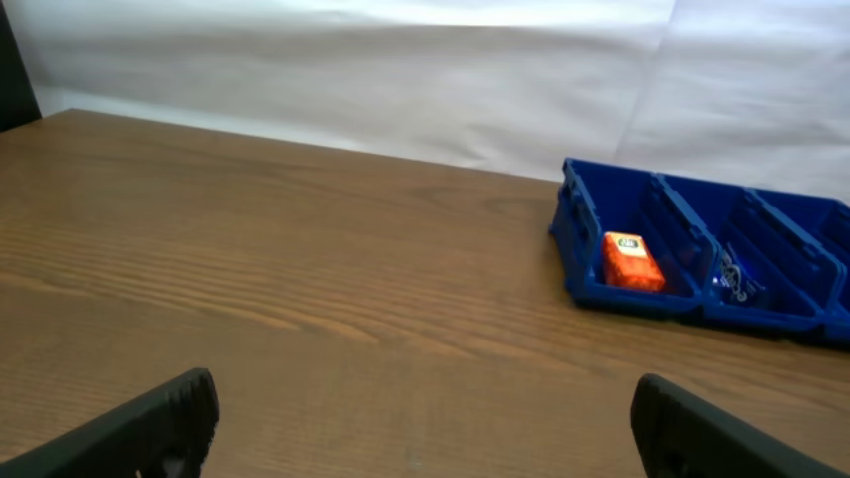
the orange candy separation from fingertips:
332 mm
